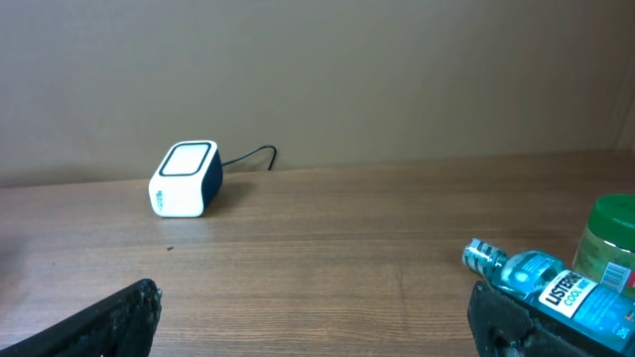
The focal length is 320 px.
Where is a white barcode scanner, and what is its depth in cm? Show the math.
Position in the image: (186, 181)
Endpoints: (151, 178), (221, 178)
Span in pixels = 221 - 151 = 70 px
Actual span ~ 10.9 cm
Distance from the camera = focal length * actual span / span in pixels = 320 * 10.9 / 70 = 49.8 cm
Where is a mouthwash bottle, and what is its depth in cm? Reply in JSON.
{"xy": [530, 277], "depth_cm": 27.7}
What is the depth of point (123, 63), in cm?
57.2
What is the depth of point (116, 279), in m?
0.392
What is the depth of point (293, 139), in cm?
62.0
